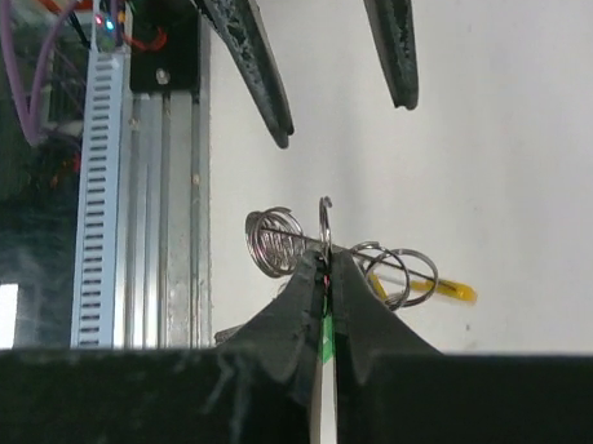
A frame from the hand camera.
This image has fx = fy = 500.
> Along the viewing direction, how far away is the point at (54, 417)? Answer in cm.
It's roughly 3.3 cm from the lens.
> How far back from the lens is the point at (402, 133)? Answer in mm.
The point at (402, 133) sits about 488 mm away.
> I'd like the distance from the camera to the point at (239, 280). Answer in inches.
About 18.5 in.
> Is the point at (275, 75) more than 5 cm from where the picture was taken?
yes
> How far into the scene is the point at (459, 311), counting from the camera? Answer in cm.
The depth is 45.0 cm.
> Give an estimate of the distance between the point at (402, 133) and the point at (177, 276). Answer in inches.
Estimated: 10.0 in.
